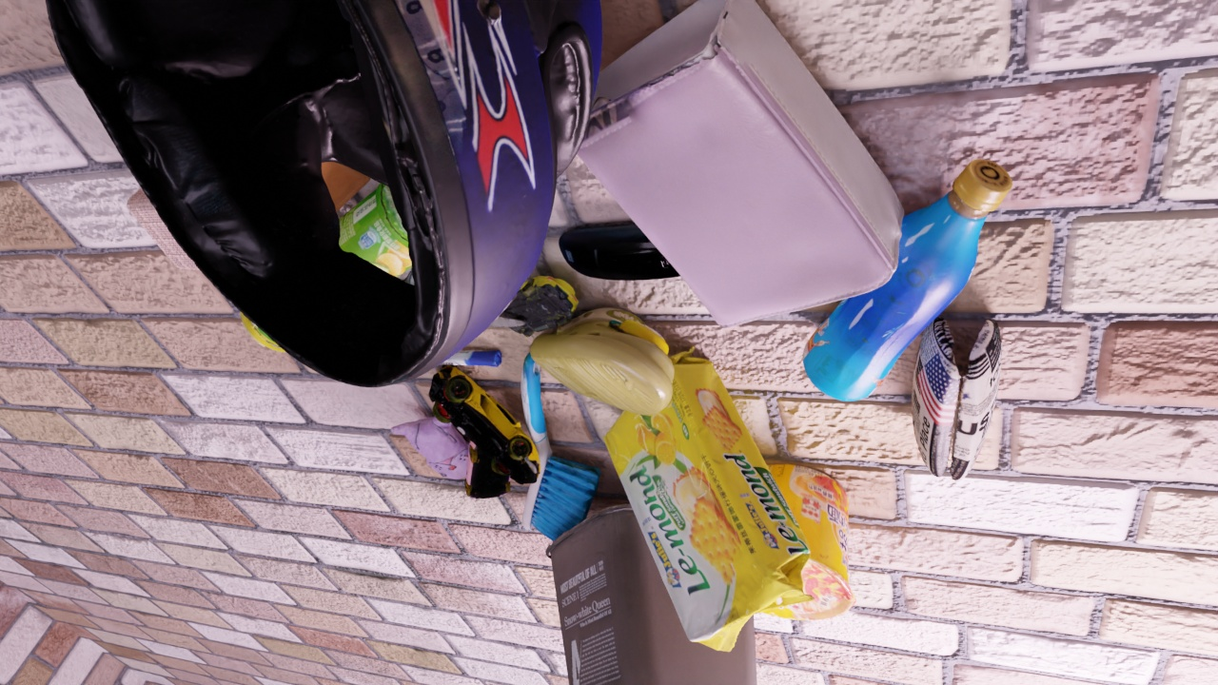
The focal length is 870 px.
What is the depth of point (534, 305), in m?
0.76
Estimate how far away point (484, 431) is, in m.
0.89
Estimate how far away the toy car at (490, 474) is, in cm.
99.8
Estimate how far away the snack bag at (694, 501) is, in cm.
78.2
